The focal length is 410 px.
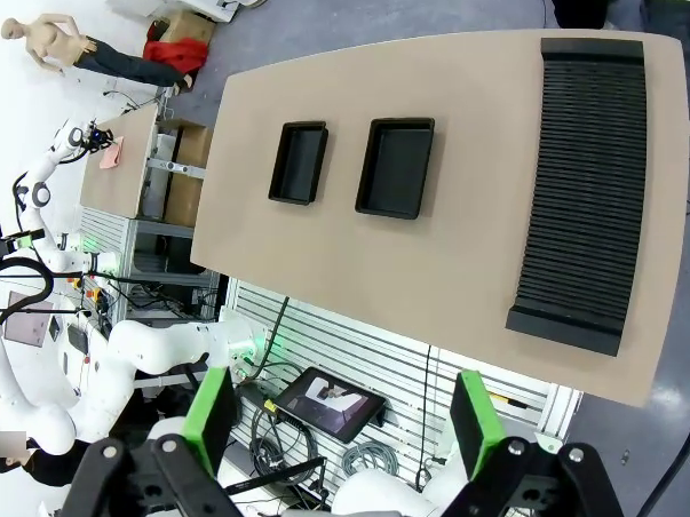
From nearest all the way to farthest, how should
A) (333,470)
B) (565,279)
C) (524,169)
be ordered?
(565,279) < (524,169) < (333,470)

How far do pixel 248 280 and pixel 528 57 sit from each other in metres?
0.809

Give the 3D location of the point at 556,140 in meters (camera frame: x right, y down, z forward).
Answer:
(0.333, -0.187, 0.566)

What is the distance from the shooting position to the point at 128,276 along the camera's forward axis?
193.0 centimetres

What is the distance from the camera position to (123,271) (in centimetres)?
191.7

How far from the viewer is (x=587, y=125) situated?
534 millimetres

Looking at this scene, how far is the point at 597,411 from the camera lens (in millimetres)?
1218

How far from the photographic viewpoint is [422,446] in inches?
32.79

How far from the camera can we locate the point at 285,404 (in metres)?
0.940

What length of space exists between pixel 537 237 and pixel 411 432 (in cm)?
52.6

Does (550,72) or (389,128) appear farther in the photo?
(389,128)

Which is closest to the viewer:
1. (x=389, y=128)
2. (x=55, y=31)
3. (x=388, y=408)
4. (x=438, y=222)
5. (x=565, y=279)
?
(x=565, y=279)

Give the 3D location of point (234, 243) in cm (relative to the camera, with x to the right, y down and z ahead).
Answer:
(-29.7, -4.2, 106.6)

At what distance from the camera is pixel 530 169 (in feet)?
2.011

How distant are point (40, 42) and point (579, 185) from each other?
335.3cm

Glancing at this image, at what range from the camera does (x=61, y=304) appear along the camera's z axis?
2.444 meters

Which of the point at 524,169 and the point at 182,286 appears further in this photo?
the point at 182,286

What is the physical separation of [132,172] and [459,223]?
6.035ft

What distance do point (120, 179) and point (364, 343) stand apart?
1.785m

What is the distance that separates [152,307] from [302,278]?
6.491ft

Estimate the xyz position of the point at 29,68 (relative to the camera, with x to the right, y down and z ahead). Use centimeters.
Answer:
(-259.4, -159.2, 237.6)

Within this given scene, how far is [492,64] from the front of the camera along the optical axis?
658 millimetres

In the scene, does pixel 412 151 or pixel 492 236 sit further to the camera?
pixel 412 151
